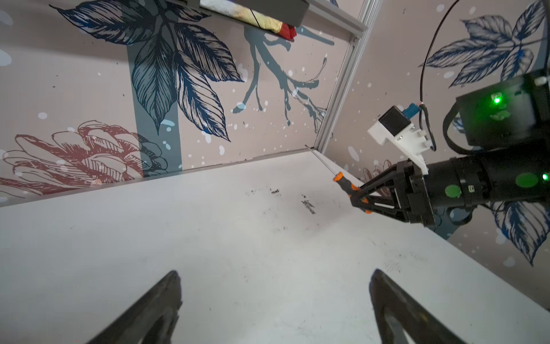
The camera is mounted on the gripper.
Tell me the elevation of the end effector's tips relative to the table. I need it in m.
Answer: 0.212 m
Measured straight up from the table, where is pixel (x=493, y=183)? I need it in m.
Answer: 0.237 m
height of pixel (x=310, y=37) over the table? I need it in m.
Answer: 0.343 m
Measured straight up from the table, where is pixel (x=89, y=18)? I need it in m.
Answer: 0.266 m
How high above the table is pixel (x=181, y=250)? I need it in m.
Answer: 0.000 m
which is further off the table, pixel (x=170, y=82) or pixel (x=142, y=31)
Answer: Pixel (x=142, y=31)
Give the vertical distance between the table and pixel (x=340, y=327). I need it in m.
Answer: 0.000 m
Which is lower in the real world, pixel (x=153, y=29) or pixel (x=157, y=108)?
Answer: Pixel (x=157, y=108)
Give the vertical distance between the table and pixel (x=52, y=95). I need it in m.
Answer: 0.151 m
